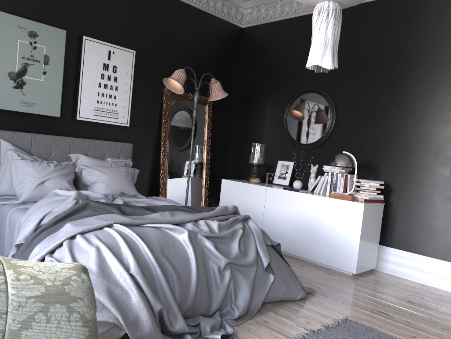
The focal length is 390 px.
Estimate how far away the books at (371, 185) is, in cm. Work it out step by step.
Endpoints: (355, 184), (383, 186)
Actual size: about 35.7 cm
Size in pixels = sqrt((383 - 355)^2 + (186 - 184)^2) = 28 px
Depth = focal length * actual size / size in pixels = 390 * 35.7 / 28 = 497.3 cm
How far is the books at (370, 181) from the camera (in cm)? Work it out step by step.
Endpoints: (356, 180), (383, 183)
Actual size: about 35.0 cm
Size in pixels = sqrt((383 - 356)^2 + (183 - 180)^2) = 27 px
Depth = focal length * actual size / size in pixels = 390 * 35.0 / 27 = 505.6 cm
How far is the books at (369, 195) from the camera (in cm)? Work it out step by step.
Endpoints: (352, 194), (383, 196)
Actual size: about 39.8 cm
Size in pixels = sqrt((383 - 352)^2 + (196 - 194)^2) = 31 px
Depth = focal length * actual size / size in pixels = 390 * 39.8 / 31 = 500.7 cm
